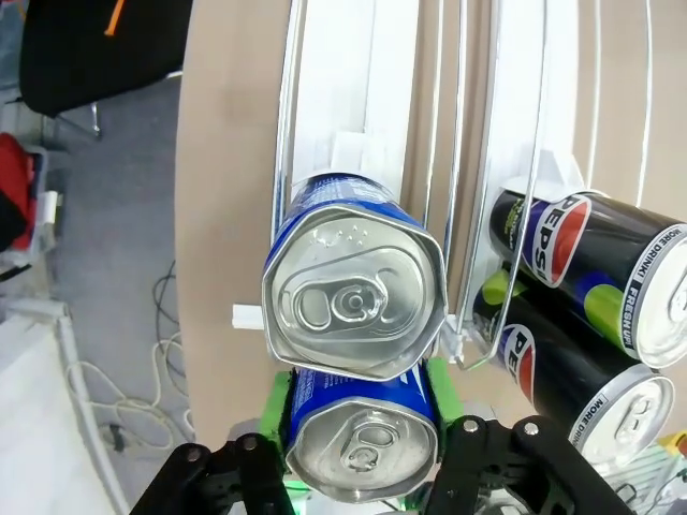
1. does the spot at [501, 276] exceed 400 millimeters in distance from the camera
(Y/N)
N
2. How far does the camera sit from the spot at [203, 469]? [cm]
9.1
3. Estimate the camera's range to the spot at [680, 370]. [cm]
31.6
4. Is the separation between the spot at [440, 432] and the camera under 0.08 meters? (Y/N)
N
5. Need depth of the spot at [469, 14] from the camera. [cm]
19.8
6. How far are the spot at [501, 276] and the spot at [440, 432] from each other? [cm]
15.5
